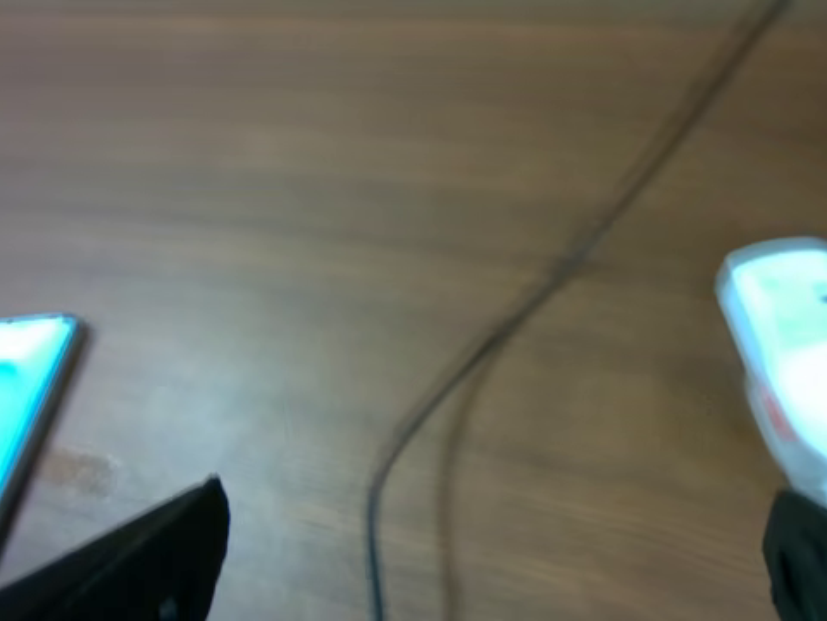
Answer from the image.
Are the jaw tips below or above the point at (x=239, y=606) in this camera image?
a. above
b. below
a
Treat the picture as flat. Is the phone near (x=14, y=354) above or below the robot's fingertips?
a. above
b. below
a
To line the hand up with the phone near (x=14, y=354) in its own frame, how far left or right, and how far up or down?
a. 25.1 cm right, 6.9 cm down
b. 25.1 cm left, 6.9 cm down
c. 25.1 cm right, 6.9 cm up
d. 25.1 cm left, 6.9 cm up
b
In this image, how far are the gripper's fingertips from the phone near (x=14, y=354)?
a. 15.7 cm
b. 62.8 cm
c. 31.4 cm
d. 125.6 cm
c
